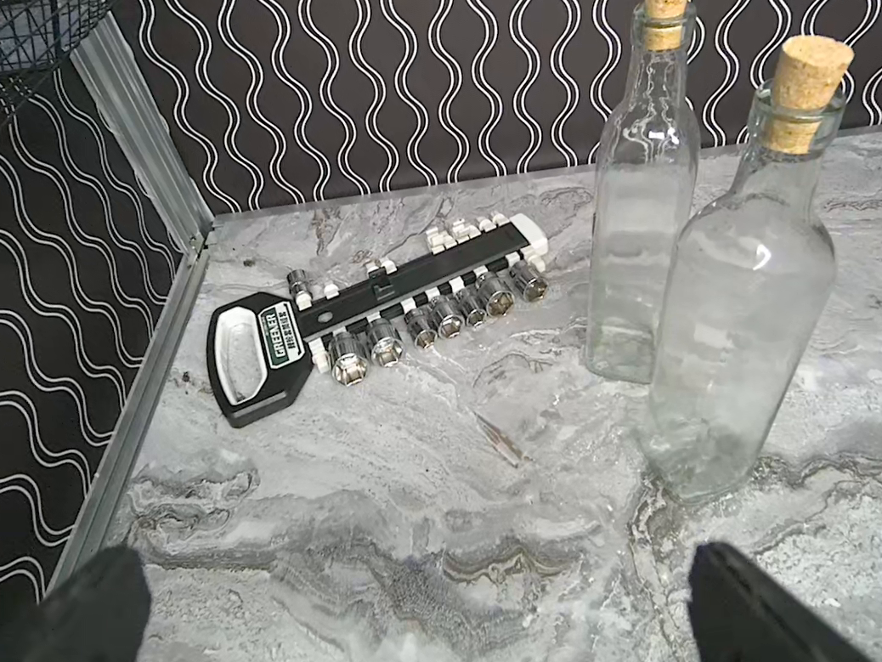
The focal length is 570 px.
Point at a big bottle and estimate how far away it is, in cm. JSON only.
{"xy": [652, 131], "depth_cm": 31.1}
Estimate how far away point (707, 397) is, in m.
0.307
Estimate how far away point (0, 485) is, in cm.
41.4
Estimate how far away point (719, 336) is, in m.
0.277
